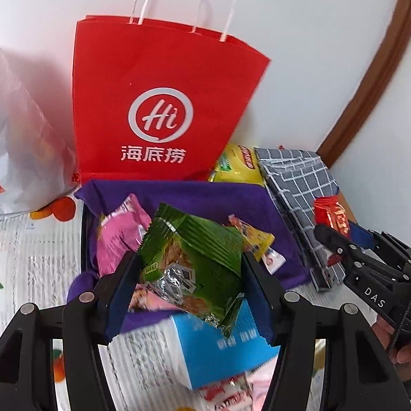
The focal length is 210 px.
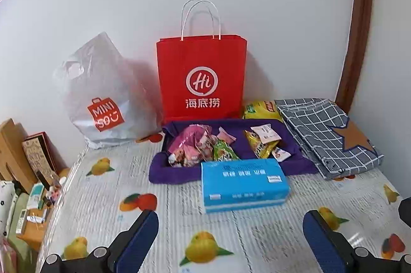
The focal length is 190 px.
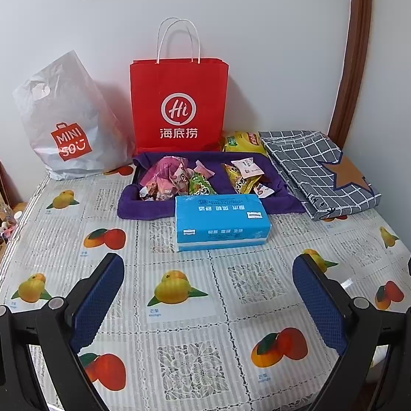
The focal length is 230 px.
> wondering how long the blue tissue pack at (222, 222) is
About 15 centimetres
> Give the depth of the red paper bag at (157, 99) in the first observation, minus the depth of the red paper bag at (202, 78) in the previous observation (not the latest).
-24 centimetres
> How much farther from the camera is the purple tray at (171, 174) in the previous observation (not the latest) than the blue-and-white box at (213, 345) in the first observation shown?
21 centimetres
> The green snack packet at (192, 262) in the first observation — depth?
About 9 centimetres
